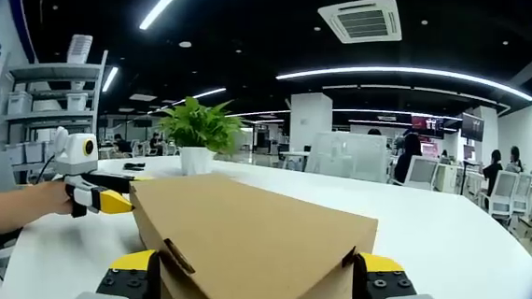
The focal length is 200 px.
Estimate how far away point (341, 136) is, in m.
1.05
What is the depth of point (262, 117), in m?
5.36
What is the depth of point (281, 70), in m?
3.87
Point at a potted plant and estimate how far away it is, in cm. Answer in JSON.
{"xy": [201, 130], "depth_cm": 74.6}
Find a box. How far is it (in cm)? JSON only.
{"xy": [259, 284], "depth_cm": 7.9}
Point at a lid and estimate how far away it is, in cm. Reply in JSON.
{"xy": [257, 247], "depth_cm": 11.3}
